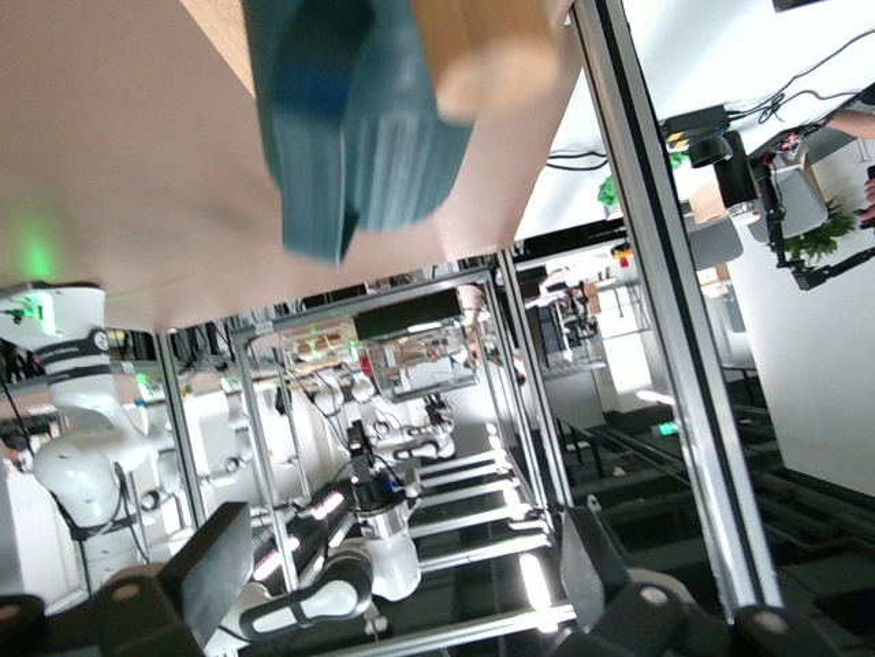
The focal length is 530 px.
Seen from the hand camera, aiming at the cup at <358, 117> calls for a shift up.
The side-to-side move that centers the gripper on the cup at <358, 117> is 1.0 centimeters left.
